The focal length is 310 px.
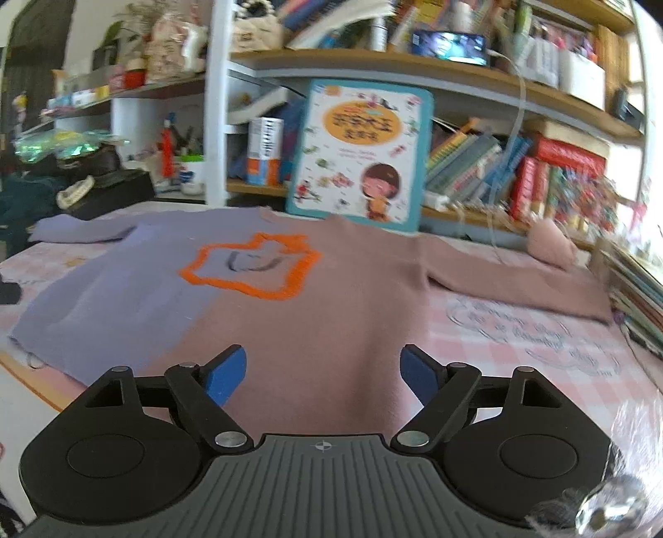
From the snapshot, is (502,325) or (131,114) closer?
(502,325)

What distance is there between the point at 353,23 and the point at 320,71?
13.5 centimetres

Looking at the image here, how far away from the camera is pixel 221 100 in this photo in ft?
1.724

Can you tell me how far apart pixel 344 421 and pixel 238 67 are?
2.226 feet

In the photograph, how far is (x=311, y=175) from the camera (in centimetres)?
55.6

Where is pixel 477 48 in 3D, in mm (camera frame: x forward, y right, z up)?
(391, 283, 410)

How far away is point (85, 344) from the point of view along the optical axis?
18.1 cm

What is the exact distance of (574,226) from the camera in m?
0.488

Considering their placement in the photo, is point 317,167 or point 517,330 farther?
point 317,167

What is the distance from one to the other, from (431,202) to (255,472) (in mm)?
558

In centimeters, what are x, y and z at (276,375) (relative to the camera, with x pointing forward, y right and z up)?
(18.5, -2.8, -6.3)

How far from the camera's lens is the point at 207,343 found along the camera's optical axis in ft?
0.676

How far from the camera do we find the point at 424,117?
498mm

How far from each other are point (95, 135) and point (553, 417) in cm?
88.7

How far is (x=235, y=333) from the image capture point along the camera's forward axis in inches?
8.73

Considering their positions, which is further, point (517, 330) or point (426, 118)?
point (426, 118)

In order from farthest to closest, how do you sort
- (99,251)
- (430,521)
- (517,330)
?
(99,251) > (517,330) > (430,521)

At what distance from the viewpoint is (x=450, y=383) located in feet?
0.258

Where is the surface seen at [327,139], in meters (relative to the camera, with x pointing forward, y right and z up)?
(0.541, 0.012, 0.255)

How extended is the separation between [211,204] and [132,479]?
64.5 centimetres

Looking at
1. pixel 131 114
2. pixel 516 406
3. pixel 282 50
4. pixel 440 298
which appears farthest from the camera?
pixel 131 114

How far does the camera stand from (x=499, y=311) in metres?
0.292

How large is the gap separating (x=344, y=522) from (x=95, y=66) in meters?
1.500
